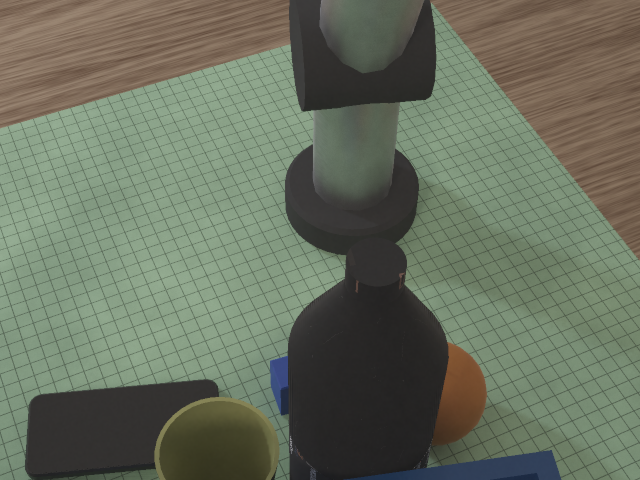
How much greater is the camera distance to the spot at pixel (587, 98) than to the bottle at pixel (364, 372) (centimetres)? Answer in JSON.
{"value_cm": 155.3}
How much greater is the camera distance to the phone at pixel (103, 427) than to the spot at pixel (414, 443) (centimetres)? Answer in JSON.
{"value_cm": 20.5}
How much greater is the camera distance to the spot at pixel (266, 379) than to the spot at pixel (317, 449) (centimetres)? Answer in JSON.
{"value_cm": 23.8}
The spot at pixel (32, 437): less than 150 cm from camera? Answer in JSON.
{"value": true}
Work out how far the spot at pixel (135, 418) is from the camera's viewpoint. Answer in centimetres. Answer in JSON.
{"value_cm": 79.8}
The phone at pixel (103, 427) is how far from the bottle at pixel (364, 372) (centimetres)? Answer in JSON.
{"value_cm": 32.5}
